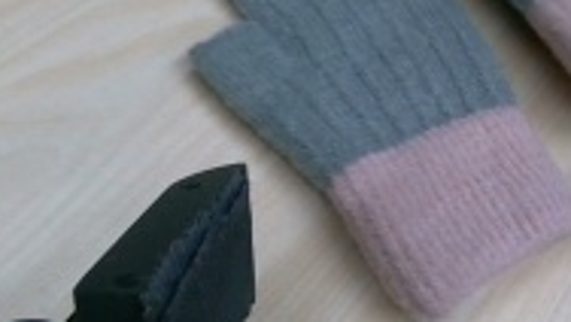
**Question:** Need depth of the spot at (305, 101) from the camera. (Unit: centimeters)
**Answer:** 21.4 centimeters

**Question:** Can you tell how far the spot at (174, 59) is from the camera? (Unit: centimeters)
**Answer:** 22.8 centimeters

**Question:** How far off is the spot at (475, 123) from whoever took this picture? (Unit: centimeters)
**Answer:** 21.9 centimeters

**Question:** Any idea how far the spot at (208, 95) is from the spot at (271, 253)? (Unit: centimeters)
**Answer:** 5.8 centimeters

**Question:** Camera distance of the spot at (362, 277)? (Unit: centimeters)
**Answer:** 20.1 centimeters

